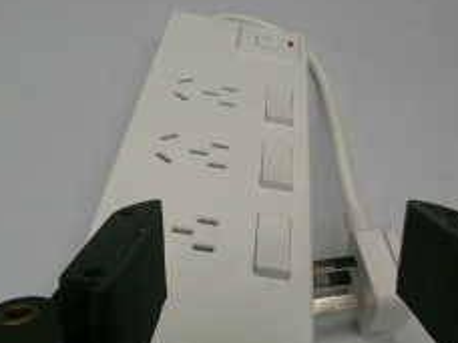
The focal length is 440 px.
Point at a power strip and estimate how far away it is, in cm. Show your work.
Position in the image: (213, 155)
Edge pixels: (101, 202), (308, 202)
Size in pixels = 308 - 101 = 207 px
Real size ≈ 8.4 cm
Depth = focal length · real size / size in pixels = 440 · 8.4 / 207 = 17.9 cm
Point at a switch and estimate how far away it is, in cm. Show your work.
Position in the image: (272, 259)
Edge pixels: (255, 245), (289, 247)
Size in pixels = √((289 - 255)² + (247 - 245)²) = 34 px
Real size ≈ 1.3 cm
Depth = focal length · real size / size in pixels = 440 · 1.3 / 34 = 16.8 cm
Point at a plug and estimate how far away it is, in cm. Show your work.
Position in the image: (372, 241)
Edge pixels: (373, 227), (386, 332)
Size in pixels = √((386 - 373)² + (332 - 227)²) = 106 px
Real size ≈ 4.2 cm
Depth = focal length · real size / size in pixels = 440 · 4.2 / 106 = 17.4 cm
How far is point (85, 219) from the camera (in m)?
0.193
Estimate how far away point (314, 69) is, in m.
0.279
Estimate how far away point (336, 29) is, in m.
0.326
